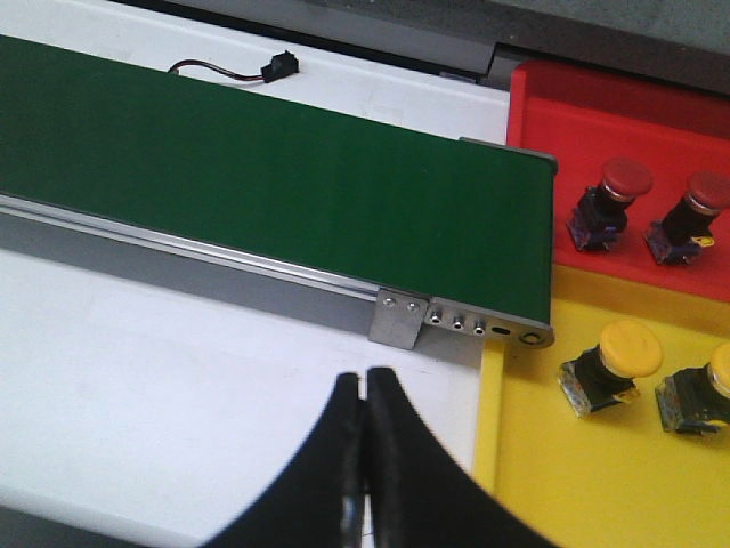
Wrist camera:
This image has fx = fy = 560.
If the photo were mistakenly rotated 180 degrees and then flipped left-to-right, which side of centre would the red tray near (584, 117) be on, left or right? Right
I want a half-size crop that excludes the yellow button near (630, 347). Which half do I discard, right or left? Right
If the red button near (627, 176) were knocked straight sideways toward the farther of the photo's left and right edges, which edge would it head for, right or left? Left
